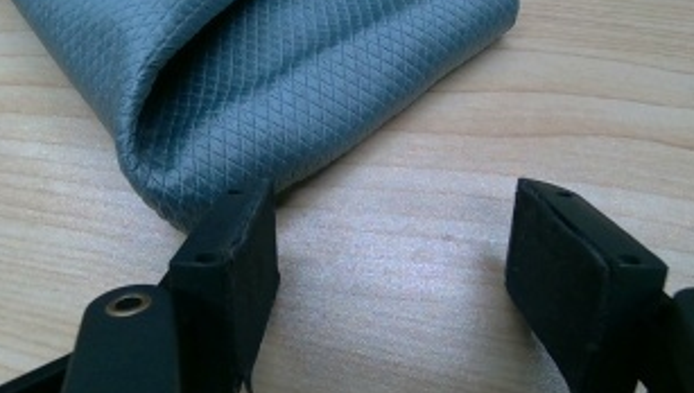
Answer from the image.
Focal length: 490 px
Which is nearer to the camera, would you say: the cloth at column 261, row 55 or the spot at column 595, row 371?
The spot at column 595, row 371.
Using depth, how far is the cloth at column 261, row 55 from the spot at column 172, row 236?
Around 4.8 centimeters.
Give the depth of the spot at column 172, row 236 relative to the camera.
Around 11.3 centimeters.
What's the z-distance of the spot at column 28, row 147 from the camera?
Around 12.6 centimeters.
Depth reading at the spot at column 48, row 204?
Around 11.8 centimeters.
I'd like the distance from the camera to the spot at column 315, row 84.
Around 11.2 centimeters.
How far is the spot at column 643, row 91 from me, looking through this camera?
Around 13.4 centimeters.
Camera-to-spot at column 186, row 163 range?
Around 9.8 centimeters.
